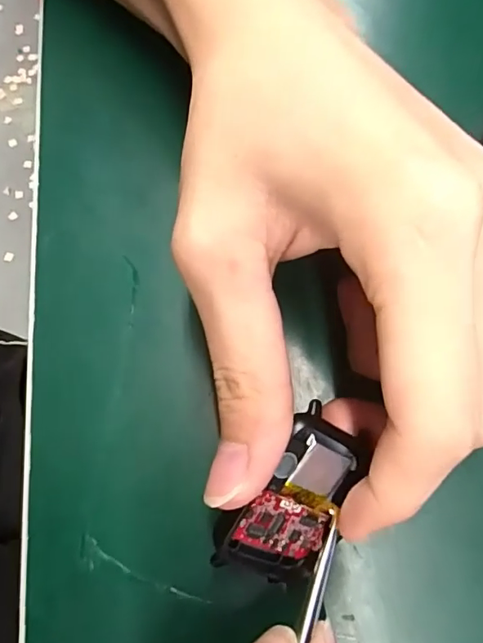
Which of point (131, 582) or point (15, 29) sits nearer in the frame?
point (131, 582)

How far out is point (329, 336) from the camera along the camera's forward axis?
0.17m

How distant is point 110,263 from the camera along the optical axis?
0.18 meters

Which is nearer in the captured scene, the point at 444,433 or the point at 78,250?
the point at 444,433

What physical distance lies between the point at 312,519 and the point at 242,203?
88 mm

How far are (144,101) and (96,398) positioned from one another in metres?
0.11

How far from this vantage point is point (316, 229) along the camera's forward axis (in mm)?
116

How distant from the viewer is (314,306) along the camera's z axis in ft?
0.54

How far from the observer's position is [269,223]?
0.402ft

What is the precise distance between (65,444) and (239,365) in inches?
2.79

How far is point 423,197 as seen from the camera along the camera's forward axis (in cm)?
9.6

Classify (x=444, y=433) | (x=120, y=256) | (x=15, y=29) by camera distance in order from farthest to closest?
(x=15, y=29) → (x=120, y=256) → (x=444, y=433)

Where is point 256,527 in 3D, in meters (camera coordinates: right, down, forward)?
(0.004, 0.054, 0.131)

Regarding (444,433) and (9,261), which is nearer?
(444,433)

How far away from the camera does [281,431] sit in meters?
0.12

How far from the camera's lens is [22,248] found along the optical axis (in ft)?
3.39

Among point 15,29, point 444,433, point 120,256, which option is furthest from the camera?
point 15,29

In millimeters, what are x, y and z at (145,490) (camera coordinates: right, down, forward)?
(-30, 53, 157)

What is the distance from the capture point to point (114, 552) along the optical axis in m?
0.15

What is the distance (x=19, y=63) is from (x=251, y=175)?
4.168ft

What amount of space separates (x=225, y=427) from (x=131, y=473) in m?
0.05

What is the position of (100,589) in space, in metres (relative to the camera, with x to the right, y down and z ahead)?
(-0.041, 0.079, 0.148)

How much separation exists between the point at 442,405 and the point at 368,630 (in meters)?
0.08
